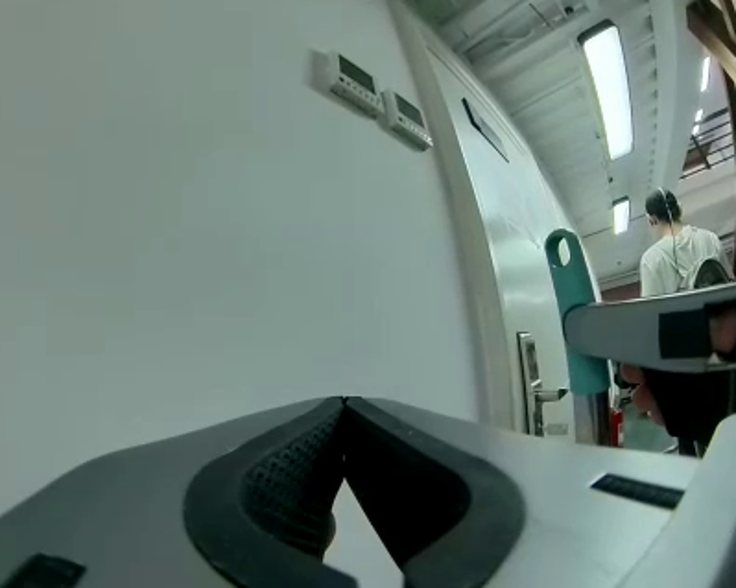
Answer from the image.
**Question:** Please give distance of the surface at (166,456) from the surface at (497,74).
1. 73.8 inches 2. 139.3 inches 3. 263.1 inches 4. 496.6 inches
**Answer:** 1.

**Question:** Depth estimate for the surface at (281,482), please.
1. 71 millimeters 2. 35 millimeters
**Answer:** 1.

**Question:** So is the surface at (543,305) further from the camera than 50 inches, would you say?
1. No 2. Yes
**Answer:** 1.

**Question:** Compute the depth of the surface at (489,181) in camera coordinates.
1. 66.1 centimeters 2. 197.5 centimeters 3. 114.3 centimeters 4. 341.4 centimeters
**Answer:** 1.

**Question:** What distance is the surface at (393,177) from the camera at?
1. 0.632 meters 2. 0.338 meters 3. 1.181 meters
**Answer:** 2.

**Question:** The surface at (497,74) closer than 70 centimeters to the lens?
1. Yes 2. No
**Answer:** 2.

